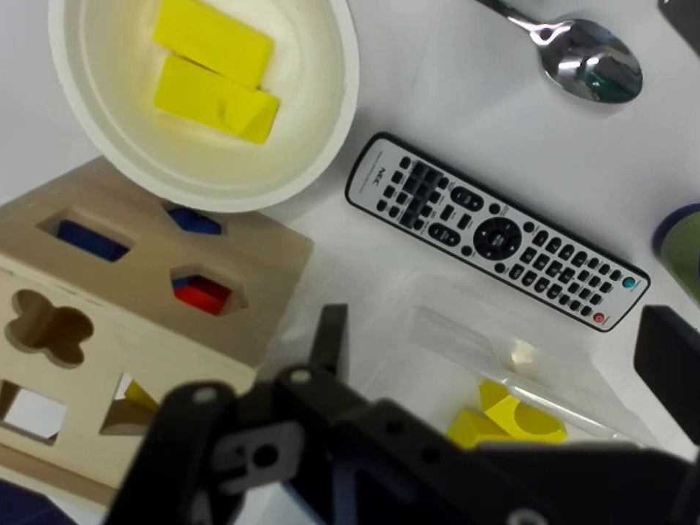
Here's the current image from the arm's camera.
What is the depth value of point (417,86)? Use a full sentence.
From the lens, point (417,86) is about 31.5 cm away.

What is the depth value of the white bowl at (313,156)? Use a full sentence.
From the lens, the white bowl at (313,156) is about 28.7 cm away.

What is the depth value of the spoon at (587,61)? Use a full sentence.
From the lens, the spoon at (587,61) is about 28.1 cm away.

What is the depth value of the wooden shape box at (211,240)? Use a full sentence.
From the lens, the wooden shape box at (211,240) is about 31.5 cm away.

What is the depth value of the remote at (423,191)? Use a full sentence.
From the lens, the remote at (423,191) is about 32.3 cm away.

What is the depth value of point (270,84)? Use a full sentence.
From the lens, point (270,84) is about 32.1 cm away.

